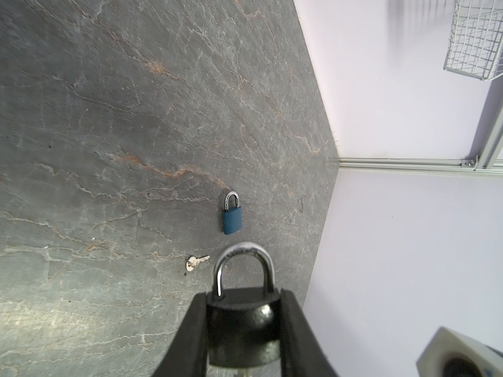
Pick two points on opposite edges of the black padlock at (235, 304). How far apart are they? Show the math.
Actual span ≈ 3.0 cm
Opposite edges: (206, 304), (279, 304)
Apparent span = 279 − 206 = 73 px
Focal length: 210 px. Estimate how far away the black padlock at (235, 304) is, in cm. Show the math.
Depth = focal length × actual span / apparent span = 210 × 3.0 / 73 = 8.6 cm
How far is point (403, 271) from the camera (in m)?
0.624
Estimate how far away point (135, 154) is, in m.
0.227
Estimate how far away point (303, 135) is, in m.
0.549
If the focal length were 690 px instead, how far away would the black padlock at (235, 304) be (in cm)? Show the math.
Depth = focal length × actual span / apparent span = 690 × 3.0 / 73 = 28.4 cm
